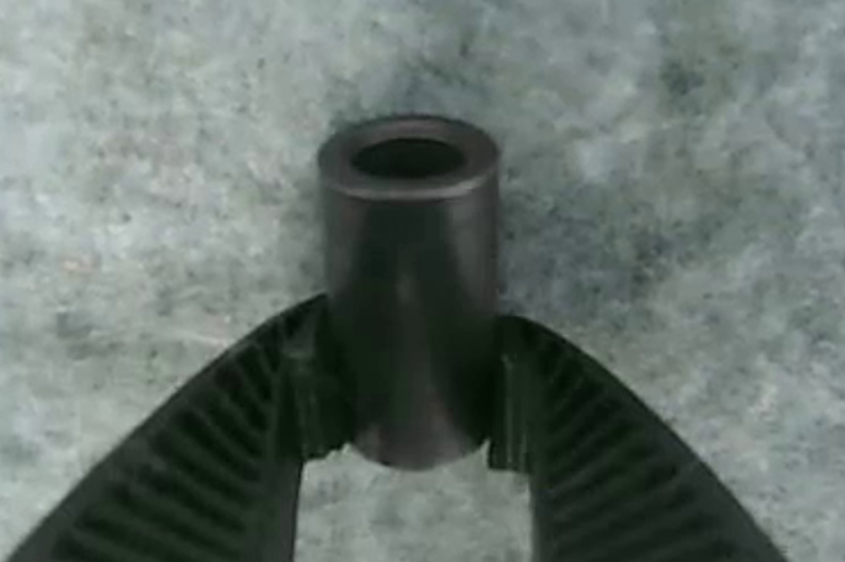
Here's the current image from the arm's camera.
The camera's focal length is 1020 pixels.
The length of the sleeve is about 40 mm.
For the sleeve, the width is 18 mm.
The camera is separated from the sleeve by 103 mm.
